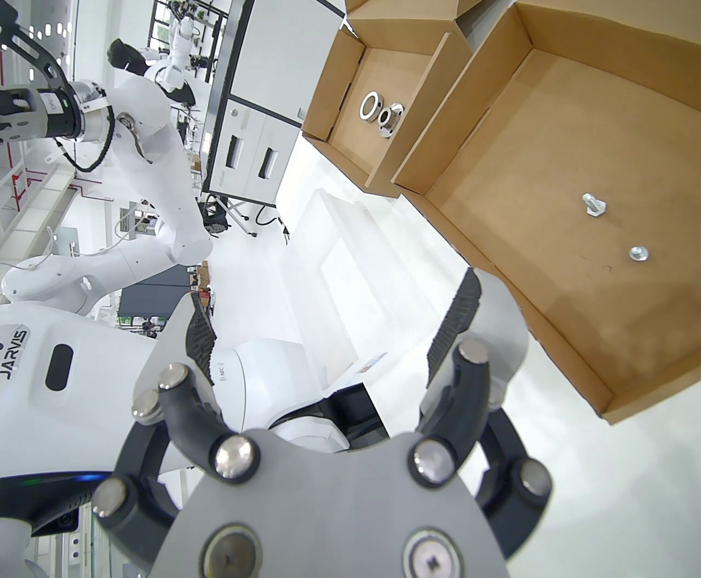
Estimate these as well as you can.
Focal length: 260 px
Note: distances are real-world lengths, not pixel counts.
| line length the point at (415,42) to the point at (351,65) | 7.5 in |
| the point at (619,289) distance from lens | 8.0 in |
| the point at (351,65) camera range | 21.0 in |
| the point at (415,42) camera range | 15.3 in |
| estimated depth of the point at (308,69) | 33.9 in |
